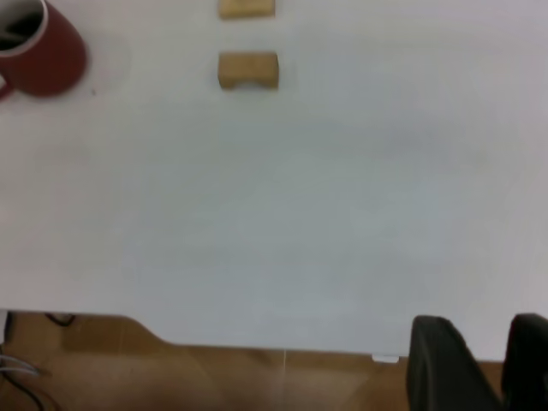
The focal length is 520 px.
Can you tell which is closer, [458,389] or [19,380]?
[458,389]

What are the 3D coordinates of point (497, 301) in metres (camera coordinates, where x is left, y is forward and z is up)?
(-0.204, 0.470, -0.082)

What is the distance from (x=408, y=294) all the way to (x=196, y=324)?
198 mm

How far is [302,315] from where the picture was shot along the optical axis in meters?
0.482

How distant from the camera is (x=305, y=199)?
514 mm

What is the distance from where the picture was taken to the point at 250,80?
1.748 ft

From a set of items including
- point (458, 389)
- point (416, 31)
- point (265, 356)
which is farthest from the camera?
point (265, 356)

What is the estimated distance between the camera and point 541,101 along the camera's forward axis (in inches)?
20.49

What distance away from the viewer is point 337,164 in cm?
52.1

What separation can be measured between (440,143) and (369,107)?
7.9 cm

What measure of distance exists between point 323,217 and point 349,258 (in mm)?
47

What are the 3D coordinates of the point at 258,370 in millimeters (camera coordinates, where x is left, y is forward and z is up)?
(27, 1245, -382)

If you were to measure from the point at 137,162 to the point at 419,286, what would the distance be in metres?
0.306

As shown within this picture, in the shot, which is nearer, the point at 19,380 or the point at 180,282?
the point at 180,282

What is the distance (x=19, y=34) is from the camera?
54.9 cm

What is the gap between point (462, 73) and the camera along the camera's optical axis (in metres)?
0.537

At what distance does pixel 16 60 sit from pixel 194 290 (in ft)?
0.929

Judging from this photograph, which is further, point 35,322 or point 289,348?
point 35,322

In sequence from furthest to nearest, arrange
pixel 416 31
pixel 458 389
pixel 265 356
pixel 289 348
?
pixel 265 356 > pixel 416 31 > pixel 289 348 > pixel 458 389

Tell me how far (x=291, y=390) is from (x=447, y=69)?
0.899 metres

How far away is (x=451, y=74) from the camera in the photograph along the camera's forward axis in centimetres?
53.8

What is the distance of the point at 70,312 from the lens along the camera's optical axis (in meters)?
0.505

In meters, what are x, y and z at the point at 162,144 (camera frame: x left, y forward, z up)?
(0.112, 0.546, 0.069)
